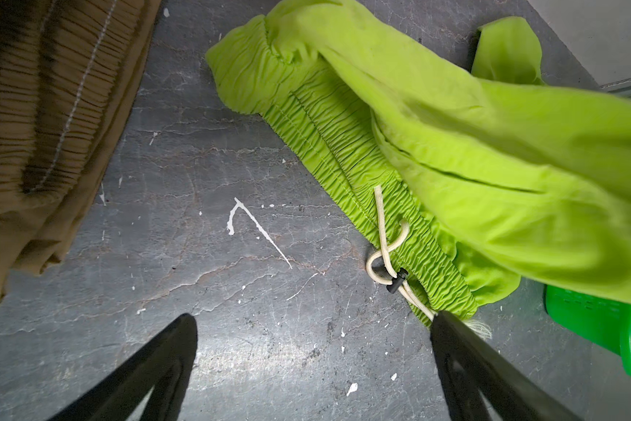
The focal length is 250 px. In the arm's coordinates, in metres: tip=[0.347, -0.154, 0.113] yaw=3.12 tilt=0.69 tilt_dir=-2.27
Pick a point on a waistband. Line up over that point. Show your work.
Waistband: at (344, 165)
Spot straight below the gripper: (251, 271)
Error right in the picture ≈ 0.070 m
Error up in the picture ≈ 0.078 m
Picture right, in the arm's axes = (cos(yaw), sin(yaw)) = (cos(3.12), sin(3.12)) = (-1.000, 0.022)
Picture up, in the arm's axes = (-sin(yaw), cos(yaw)) = (-0.022, -1.000)
Move = error right · picture right + error up · picture up = 0.070 · (-1.000, 0.022) + 0.078 · (-0.022, -1.000) = (-0.072, -0.076) m
Goal = tip + move = (0.347, -0.154) + (-0.072, -0.076) = (0.275, -0.230) m
Distance to move = √((-0.072)² + (-0.076)²) = 0.105 m
Lined up already (within 0.02 m)? 0.105 ≥ 0.02, so no
